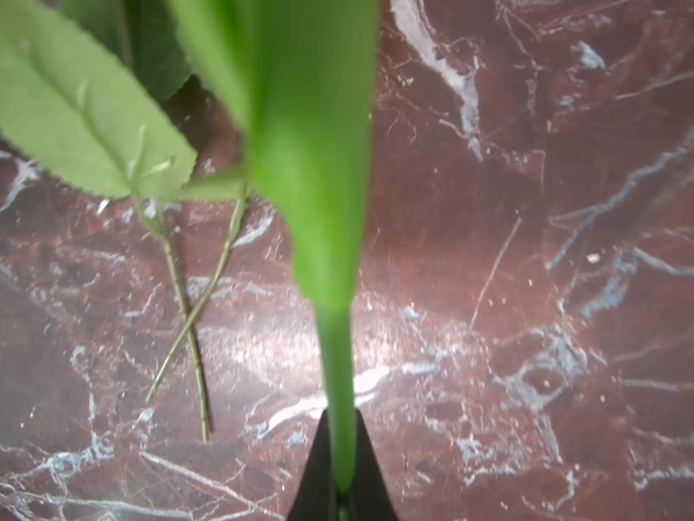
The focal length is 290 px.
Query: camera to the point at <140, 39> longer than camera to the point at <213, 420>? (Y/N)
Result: N
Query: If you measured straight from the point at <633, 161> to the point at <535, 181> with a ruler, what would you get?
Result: 43 millimeters
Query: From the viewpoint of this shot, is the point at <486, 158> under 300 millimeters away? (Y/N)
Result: Y
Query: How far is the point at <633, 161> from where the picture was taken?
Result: 142 millimeters
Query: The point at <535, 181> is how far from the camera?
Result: 148 millimeters
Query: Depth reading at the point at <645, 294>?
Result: 154 millimeters
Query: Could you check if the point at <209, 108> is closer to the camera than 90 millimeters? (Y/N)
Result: N
